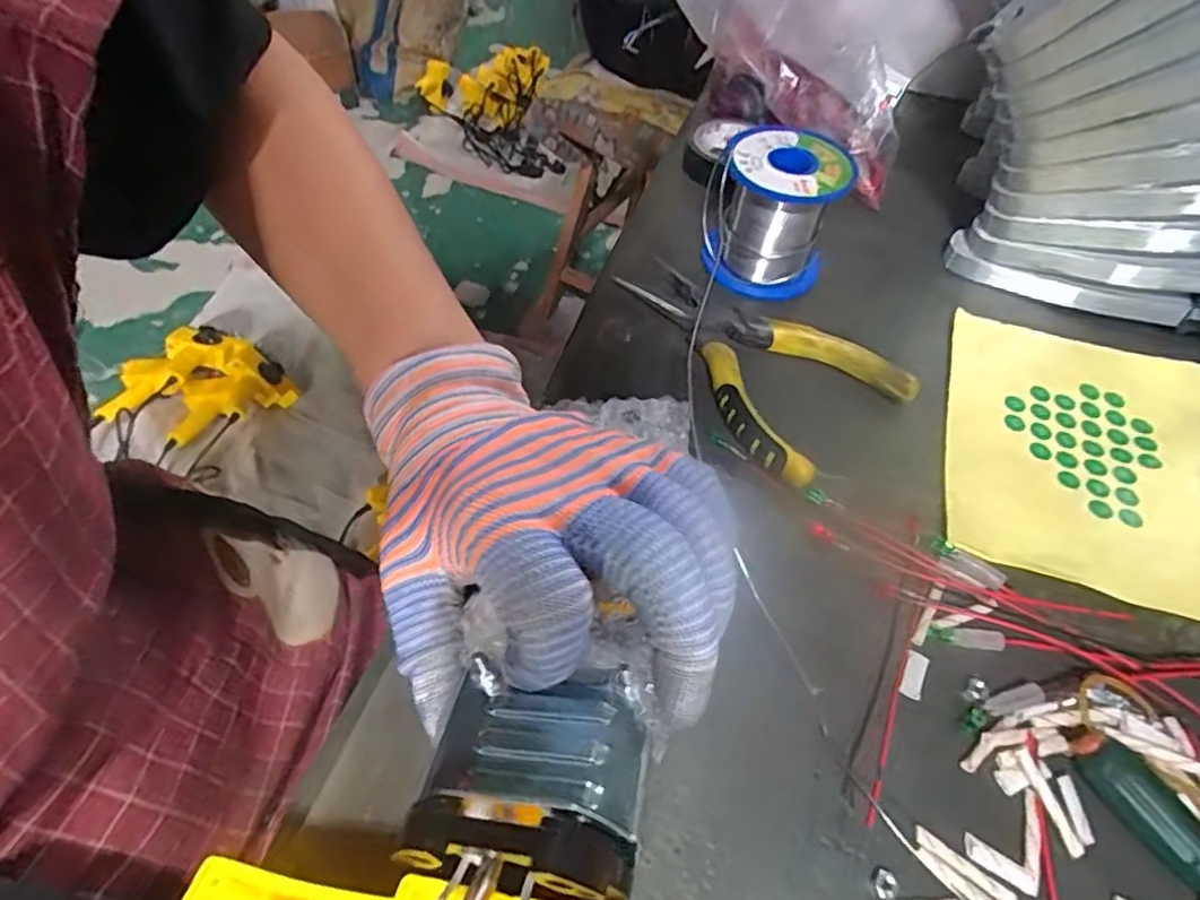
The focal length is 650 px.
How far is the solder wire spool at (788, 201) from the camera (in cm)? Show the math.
Edge pixels: (805, 130), (740, 293)
Real size parallel to the image plane: about 9.6 cm
Apparent size = sqrt((805 - 740)^2 + (293 - 130)^2) = 175 px
Depth = focal length * real size / apparent size = 650 * 9.6 / 175 = 35.7 cm
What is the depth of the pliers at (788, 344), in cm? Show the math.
Edge pixels: (665, 266), (903, 404)
Real size parallel to the image plane: about 13.7 cm
Apparent size = sqrt((903 - 665)^2 + (404 - 266)^2) = 275 px
Depth = focal length * real size / apparent size = 650 * 13.7 / 275 = 32.4 cm
